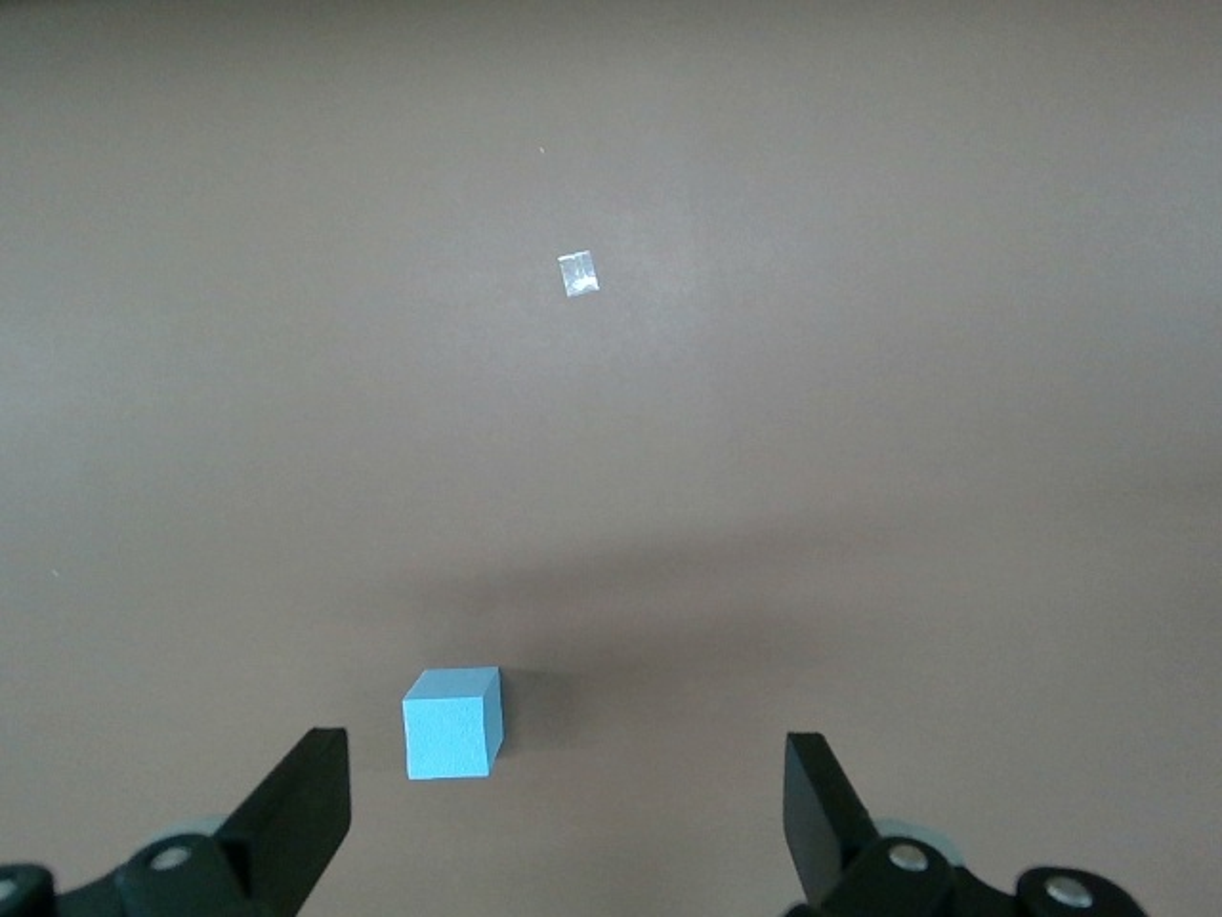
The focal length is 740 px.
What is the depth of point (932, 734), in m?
0.581
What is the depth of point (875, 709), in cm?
57.9
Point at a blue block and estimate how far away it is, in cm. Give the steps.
Location: (451, 705)
Endpoints: (451, 668), (455, 775)
Size in pixels = √((455 − 451)² + (775 − 668)²) = 107 px
Real size ≈ 7.9 cm
Depth = focal length × real size / size in pixels = 740 × 7.9 / 107 = 54.6 cm
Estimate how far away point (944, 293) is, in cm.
54.5
